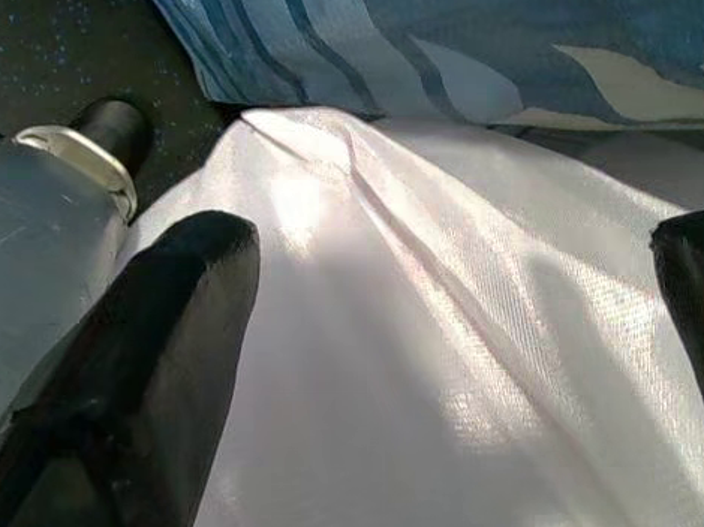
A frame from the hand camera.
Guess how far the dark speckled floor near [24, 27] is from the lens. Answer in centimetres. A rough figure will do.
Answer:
50 centimetres, roughly.
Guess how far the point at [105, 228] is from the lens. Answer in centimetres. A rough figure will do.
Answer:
23 centimetres, roughly.
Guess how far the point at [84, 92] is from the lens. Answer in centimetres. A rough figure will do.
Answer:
52 centimetres, roughly.
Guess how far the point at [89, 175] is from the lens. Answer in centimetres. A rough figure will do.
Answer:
28 centimetres, roughly.
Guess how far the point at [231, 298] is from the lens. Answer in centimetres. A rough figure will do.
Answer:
9 centimetres, roughly.
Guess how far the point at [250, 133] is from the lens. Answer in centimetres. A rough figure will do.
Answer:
29 centimetres, roughly.
